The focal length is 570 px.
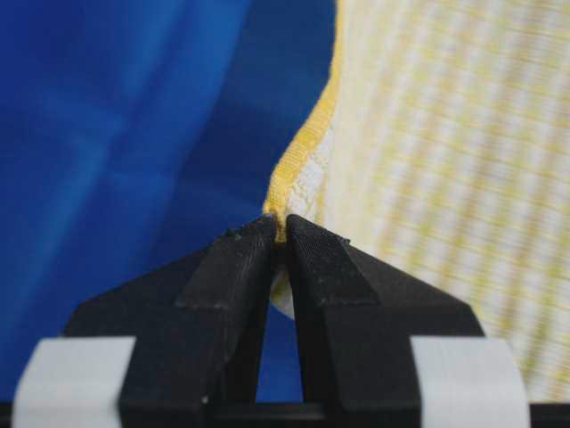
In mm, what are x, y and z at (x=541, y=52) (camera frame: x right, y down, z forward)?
(116, -69, 246)

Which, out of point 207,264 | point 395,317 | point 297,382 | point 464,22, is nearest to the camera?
point 395,317

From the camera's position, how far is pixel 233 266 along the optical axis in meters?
0.106

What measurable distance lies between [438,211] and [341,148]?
0.151ft

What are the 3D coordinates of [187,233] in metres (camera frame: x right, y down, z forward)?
(-0.035, 0.009, 0.224)

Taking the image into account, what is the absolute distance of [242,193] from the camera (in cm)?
22.8

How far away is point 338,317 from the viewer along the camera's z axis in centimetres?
8.8

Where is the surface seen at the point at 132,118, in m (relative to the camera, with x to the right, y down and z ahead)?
(-0.061, -0.040, 0.243)

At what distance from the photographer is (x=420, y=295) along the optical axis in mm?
96

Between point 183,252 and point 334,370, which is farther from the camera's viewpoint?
point 183,252

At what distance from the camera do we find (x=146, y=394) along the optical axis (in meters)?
0.066

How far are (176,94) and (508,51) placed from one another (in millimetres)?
147

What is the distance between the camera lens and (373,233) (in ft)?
0.725

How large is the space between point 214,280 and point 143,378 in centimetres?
3.1

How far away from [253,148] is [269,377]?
0.091 metres

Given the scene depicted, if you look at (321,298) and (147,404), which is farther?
(321,298)

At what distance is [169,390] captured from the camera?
0.223ft

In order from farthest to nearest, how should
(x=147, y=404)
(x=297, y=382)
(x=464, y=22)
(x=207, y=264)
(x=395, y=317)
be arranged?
(x=464, y=22), (x=297, y=382), (x=207, y=264), (x=395, y=317), (x=147, y=404)

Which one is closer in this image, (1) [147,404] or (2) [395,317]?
(1) [147,404]

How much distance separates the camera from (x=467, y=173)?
0.229 meters

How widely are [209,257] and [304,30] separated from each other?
0.167 metres

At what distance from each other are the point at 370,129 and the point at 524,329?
0.097 m

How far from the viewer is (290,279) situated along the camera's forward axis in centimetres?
14.4
